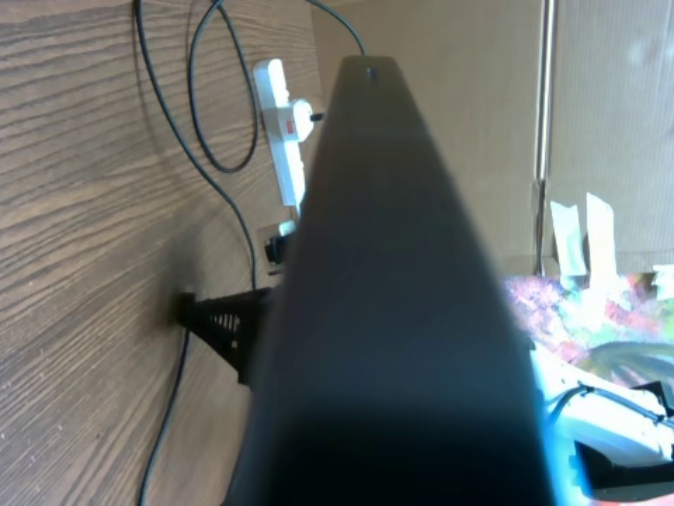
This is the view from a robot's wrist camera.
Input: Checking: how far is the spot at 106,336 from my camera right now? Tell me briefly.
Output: 32.1 cm from the camera.
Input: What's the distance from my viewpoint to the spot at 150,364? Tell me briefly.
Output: That's 36.9 cm.
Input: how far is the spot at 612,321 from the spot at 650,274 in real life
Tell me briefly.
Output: About 13.4 cm, straight-line.
